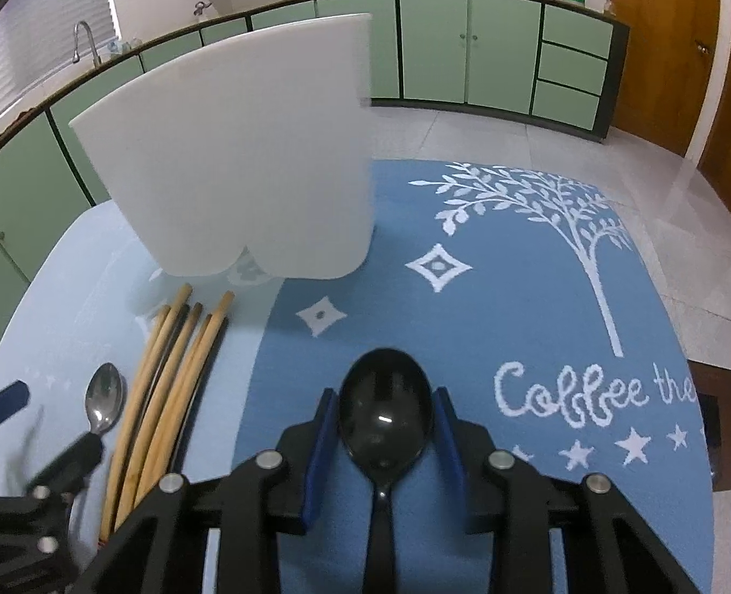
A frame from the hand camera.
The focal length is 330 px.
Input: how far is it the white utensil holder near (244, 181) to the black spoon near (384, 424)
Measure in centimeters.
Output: 11.1
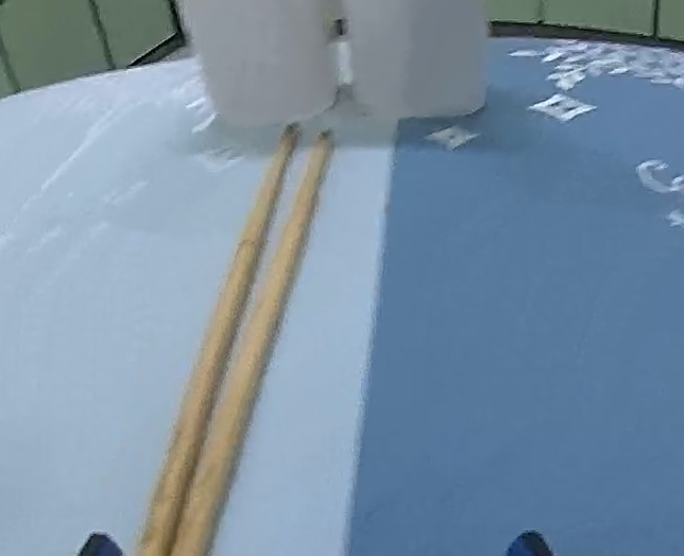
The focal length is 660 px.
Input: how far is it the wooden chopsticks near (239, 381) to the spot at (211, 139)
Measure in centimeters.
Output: 17.7
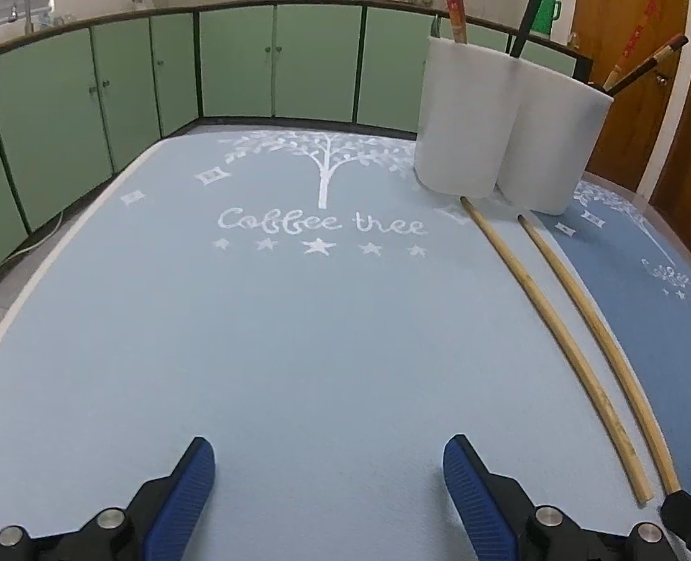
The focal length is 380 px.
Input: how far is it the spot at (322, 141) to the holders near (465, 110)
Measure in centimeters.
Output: 15.5
